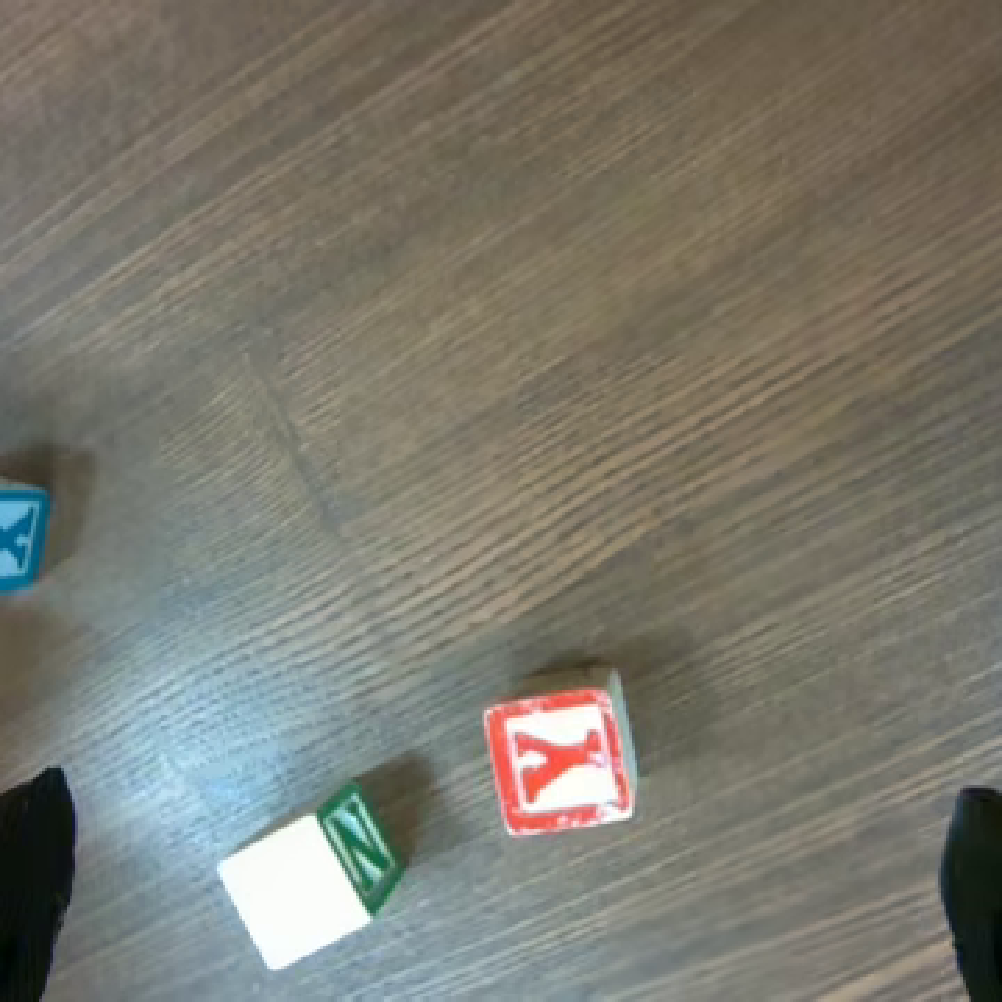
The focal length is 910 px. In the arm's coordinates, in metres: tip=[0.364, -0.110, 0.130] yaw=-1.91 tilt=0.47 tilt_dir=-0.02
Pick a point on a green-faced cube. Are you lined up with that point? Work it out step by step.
Green-faced cube: at (310, 875)
Where the gripper would land: (598, 642)
Gap right in the image ≈ -0.067 m
Gap up in the image ≈ -0.054 m
Image right, in the arm's axes = (cos(yaw), sin(yaw)) = (cos(-1.91), sin(-1.91)) = (-0.333, -0.943)
Image up, in the arm's axes = (-sin(yaw), cos(yaw)) = (0.943, -0.333)
Move = gap right · image right + gap up · image up = -0.067 · (-0.333, -0.943) + (-0.054) · (0.943, -0.333) = (-0.029, 0.081) m
Target = tip + move = (0.364, -0.110) + (-0.029, 0.081) = (0.335, -0.029) m
Distance to move = √((-0.029)² + 0.081²) = 0.086 m
Lined up (within 0.02 m)? 0.086 ≥ 0.02, so no
